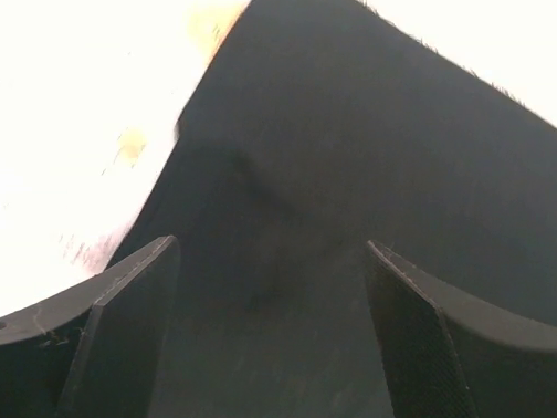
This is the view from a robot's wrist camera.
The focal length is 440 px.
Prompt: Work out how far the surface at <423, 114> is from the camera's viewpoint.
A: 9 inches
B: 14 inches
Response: A

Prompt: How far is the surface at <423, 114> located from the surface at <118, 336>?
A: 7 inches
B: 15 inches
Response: A

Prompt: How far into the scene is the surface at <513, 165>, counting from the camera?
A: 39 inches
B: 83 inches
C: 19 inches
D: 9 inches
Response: D

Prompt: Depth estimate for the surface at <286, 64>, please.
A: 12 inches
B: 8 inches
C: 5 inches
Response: B

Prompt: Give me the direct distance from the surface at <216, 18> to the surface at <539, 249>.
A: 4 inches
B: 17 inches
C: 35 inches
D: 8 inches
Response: D

